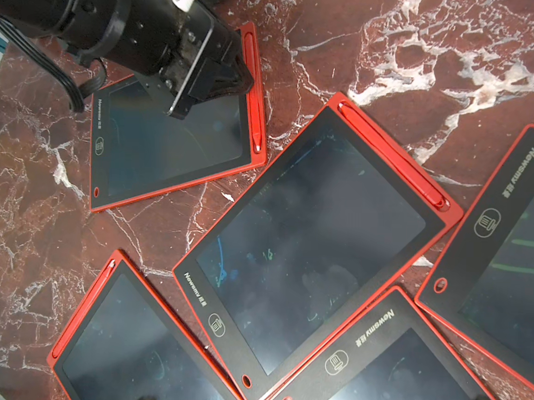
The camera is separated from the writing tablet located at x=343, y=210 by 0.258 m.
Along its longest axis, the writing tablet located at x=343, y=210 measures 0.224 m.
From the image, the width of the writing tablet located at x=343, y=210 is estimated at 0.141 m.
